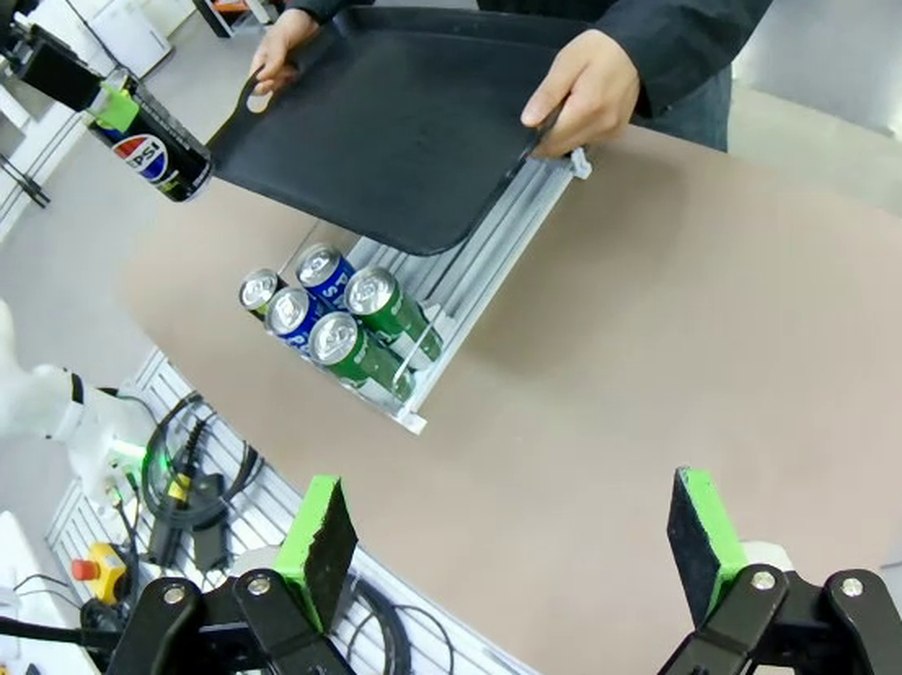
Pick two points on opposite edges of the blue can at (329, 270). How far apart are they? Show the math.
Actual span: about 4.6 cm
Edges: (314, 294), (340, 255)
Span in the image = sqrt((340 - 314)^2 + (294 - 255)^2) = 47 px
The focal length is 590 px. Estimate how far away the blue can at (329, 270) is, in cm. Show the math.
Depth = focal length * actual span / span in the image = 590 * 4.6 / 47 = 57.7 cm
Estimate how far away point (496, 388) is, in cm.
60.8
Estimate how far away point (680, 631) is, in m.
0.448
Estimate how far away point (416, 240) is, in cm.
44.6
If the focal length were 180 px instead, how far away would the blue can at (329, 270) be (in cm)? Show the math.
Depth = focal length * actual span / span in the image = 180 * 4.6 / 47 = 17.6 cm
